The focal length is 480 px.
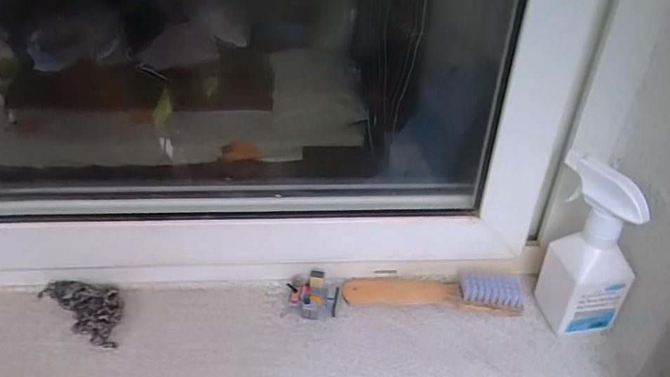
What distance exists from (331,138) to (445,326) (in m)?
1.281

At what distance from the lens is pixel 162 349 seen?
50.5 cm

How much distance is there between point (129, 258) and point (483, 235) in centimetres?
39.9

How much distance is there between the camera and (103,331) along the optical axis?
504mm

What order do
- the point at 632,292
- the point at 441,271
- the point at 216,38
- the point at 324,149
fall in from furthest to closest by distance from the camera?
the point at 216,38 > the point at 324,149 > the point at 441,271 > the point at 632,292

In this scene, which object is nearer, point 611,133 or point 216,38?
point 611,133

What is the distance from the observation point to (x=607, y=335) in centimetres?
52.3

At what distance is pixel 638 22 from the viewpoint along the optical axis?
1.507 ft

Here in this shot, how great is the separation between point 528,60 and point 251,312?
39.3cm

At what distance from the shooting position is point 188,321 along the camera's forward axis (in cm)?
53.4

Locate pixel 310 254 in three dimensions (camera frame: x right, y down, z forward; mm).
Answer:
(-28, 76, 552)

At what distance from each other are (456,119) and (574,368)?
2.205ft

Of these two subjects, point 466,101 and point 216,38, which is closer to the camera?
point 466,101

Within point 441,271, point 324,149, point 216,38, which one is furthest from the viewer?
point 216,38

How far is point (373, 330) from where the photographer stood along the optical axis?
534mm

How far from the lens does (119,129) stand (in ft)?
5.687

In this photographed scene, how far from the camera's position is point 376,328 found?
0.535 m

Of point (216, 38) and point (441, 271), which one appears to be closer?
point (441, 271)

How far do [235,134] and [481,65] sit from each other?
1005 mm

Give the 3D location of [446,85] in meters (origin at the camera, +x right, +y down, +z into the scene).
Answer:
(0.245, -0.227, 1.063)

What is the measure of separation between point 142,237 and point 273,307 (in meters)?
0.164

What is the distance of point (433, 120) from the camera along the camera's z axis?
43.90 inches

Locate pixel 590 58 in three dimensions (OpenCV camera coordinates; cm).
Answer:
(25.3, -12.9, 47.7)
